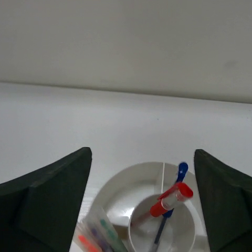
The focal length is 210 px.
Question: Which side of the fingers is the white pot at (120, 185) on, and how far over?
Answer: Looks like 2.7 cm left.

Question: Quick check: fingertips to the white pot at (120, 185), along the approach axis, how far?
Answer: Estimated 1.9 cm.

